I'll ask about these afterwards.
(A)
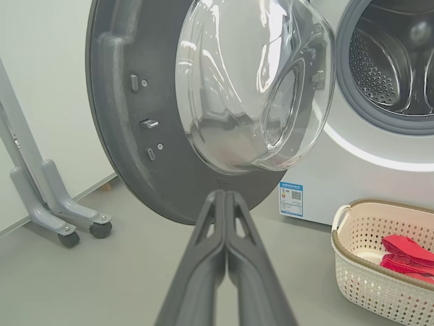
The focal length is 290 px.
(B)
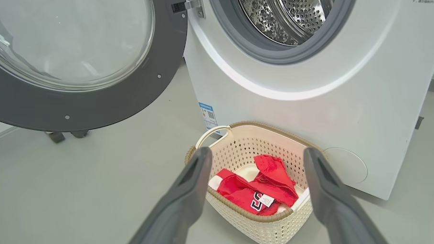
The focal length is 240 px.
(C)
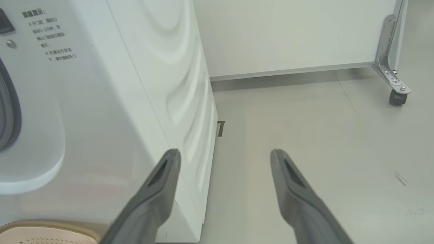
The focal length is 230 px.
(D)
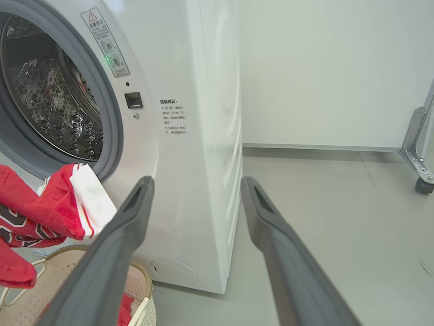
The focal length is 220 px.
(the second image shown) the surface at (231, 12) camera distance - 59.6 cm
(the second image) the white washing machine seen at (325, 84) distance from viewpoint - 46.6 cm
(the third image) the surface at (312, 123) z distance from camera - 77.1 cm
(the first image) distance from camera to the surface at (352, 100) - 64.7 cm
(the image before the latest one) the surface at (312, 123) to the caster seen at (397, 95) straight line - 27.8 cm
